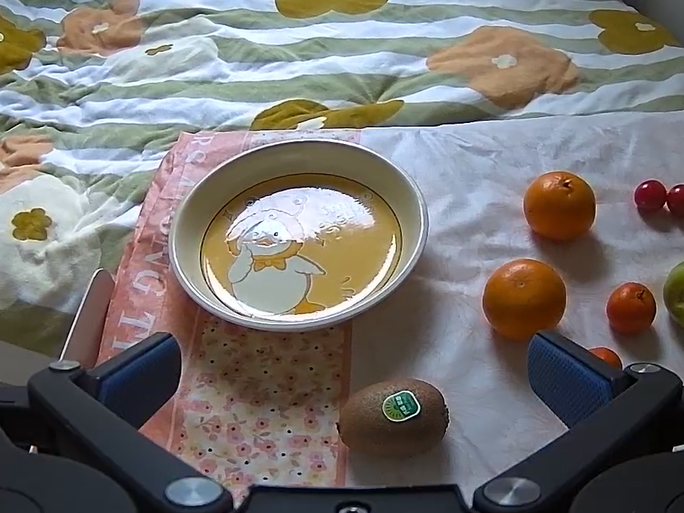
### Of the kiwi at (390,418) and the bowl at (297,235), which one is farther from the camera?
bowl

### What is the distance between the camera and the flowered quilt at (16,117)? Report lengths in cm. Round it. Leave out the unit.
93

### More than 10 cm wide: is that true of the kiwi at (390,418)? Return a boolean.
false

